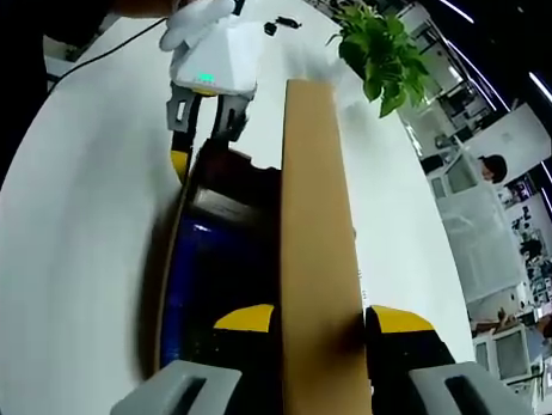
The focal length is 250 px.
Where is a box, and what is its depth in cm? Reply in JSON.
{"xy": [325, 380], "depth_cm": 8.5}
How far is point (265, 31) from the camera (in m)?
0.709
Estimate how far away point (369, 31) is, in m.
0.573
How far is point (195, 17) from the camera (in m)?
0.128
